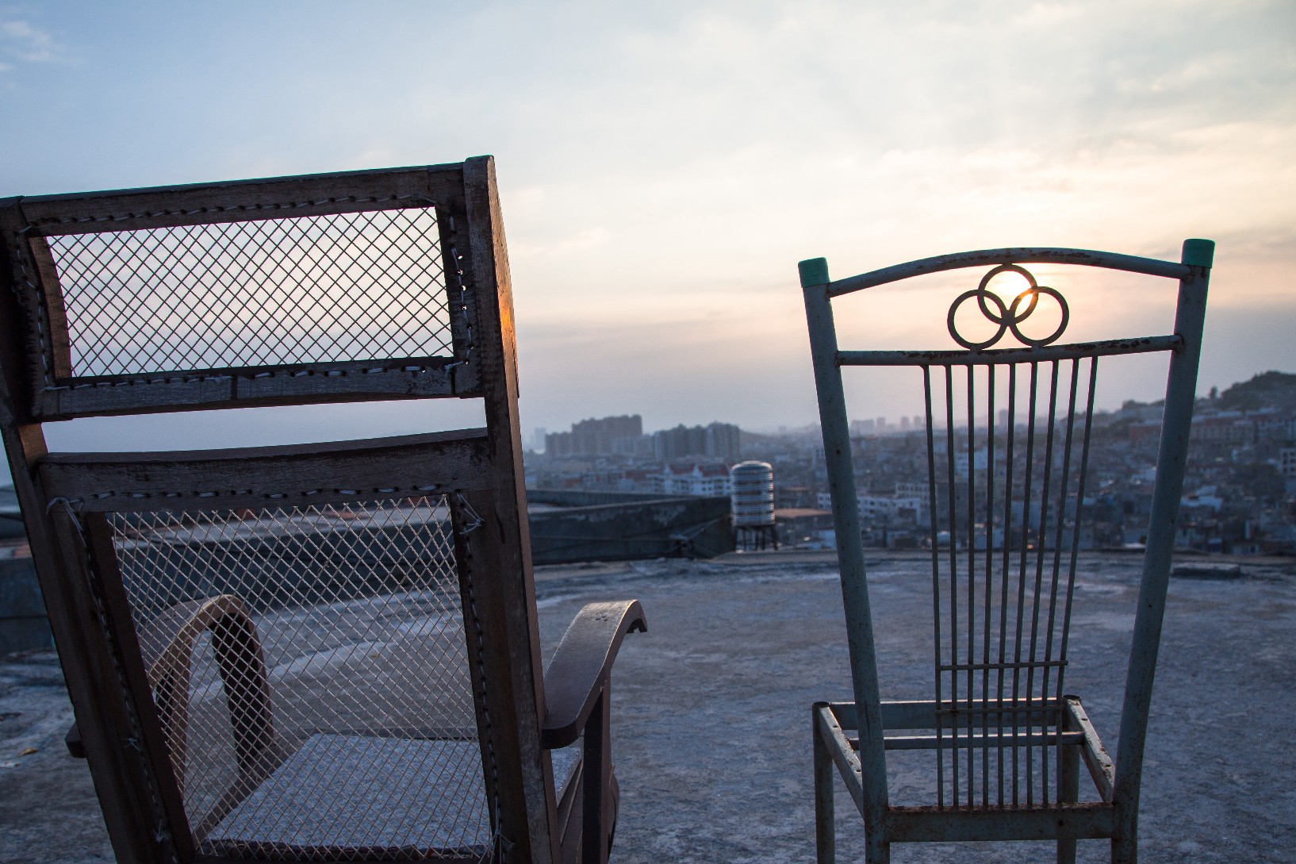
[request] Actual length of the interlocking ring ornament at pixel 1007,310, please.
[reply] approximately 0.13 metres
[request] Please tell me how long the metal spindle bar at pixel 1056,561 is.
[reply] approximately 0.50 metres
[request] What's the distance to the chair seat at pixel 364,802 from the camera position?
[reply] approximately 1.32 metres
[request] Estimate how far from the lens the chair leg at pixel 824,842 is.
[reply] approximately 1.60 metres
